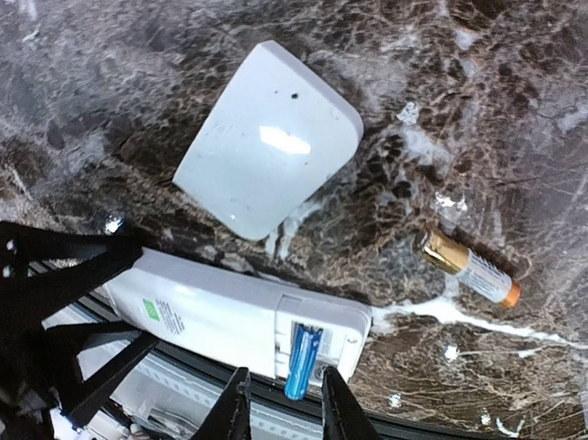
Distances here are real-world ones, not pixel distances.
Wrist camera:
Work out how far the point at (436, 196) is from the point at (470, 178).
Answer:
around 0.5 inches
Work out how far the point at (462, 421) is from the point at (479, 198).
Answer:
around 6.8 inches
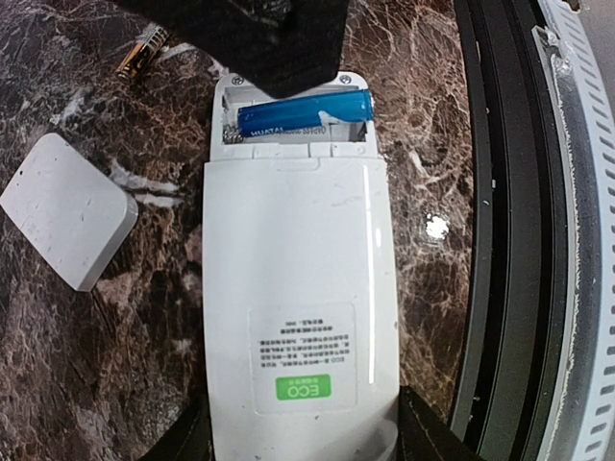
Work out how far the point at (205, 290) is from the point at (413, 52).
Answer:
around 5.2 inches
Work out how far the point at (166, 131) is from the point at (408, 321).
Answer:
around 4.3 inches
